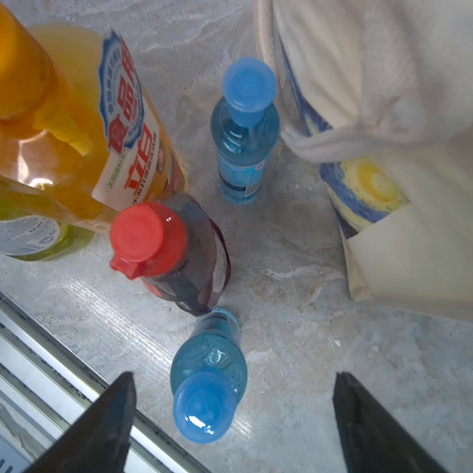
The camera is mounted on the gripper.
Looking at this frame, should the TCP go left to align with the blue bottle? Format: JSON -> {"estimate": true}
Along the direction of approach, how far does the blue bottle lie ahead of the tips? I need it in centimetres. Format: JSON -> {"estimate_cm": 4.6}
